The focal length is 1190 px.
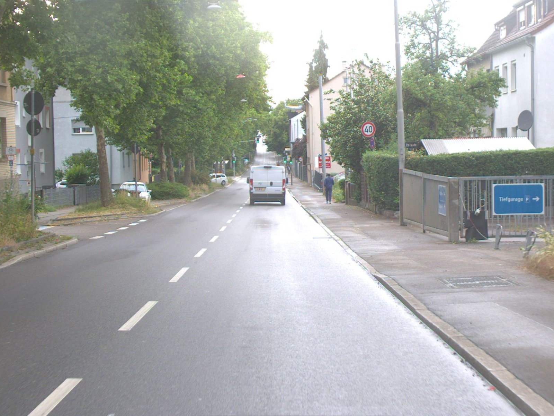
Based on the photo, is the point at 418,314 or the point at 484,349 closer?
the point at 484,349

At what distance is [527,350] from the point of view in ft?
34.1

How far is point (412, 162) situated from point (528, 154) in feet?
13.0

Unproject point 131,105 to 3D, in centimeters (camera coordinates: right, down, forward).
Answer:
(-579, -402, 4721)

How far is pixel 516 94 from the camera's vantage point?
176 feet

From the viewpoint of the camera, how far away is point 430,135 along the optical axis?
46.0 m

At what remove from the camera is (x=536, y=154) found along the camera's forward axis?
134 ft

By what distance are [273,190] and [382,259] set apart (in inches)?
1691

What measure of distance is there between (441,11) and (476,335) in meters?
38.8

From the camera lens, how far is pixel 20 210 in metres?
26.7

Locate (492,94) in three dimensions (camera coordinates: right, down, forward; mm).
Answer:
(9007, -4714, 49379)

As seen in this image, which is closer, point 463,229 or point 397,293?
point 397,293

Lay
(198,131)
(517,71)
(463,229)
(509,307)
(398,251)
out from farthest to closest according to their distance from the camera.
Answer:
(198,131) > (517,71) > (463,229) > (398,251) > (509,307)

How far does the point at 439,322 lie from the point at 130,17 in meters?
35.0

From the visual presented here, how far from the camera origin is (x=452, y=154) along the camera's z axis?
41417mm

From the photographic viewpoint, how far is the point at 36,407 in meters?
8.17

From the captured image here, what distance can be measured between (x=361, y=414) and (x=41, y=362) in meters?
3.41

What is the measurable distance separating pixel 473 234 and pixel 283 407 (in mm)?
19781

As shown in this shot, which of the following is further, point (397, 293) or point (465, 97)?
point (465, 97)

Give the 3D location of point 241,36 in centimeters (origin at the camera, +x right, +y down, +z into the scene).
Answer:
(-242, -1143, 7983)

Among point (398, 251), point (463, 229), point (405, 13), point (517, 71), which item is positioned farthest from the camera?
point (517, 71)

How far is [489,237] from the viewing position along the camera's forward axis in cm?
2751

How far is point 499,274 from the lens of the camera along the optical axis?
59.1 feet
